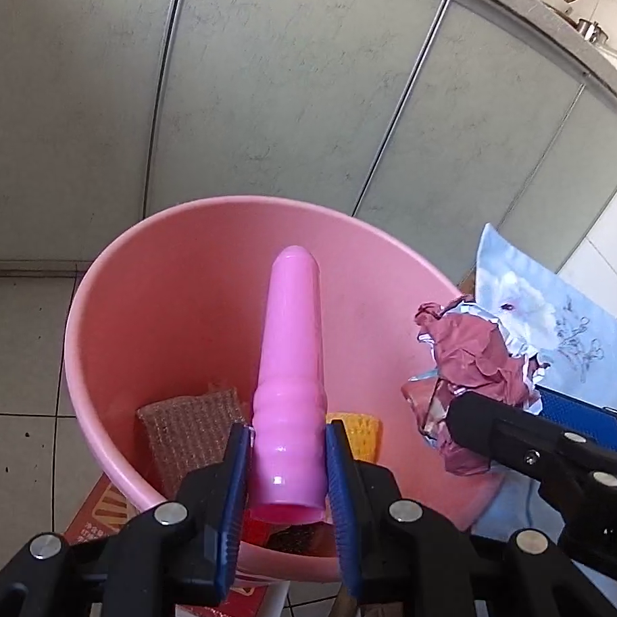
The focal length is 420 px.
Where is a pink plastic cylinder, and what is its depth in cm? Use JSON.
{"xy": [288, 359], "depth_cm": 13.3}
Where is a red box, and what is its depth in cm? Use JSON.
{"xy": [238, 601], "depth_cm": 29.5}
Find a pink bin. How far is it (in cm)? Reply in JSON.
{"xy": [171, 277], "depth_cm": 25.0}
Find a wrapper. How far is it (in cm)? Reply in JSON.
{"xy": [467, 359], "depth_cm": 14.5}
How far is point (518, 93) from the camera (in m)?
0.621
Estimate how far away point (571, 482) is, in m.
0.083
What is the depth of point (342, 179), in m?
0.729
